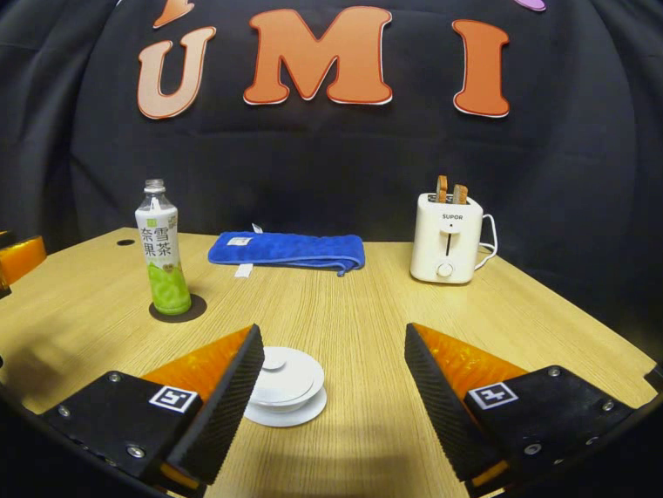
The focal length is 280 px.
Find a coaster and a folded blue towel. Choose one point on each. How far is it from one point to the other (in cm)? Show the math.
Coaster: pixel (195, 310), depth: about 36.2 cm
Folded blue towel: pixel (288, 249), depth: about 60.2 cm
Offset across the image: about 13.4 cm
Depth offset = 60.2 - 36.2 = 24.0 cm
Distance = sqrt(offset across the image^2 + depth offset^2) = sqrt(13.4^2 + 24.0^2) = 27.5 cm
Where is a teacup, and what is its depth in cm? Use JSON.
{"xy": [287, 387], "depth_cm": 17.2}
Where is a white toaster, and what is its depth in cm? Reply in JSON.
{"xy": [444, 237], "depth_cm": 48.0}
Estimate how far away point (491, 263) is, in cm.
59.8
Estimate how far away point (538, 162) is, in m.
0.641
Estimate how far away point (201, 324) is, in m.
0.329
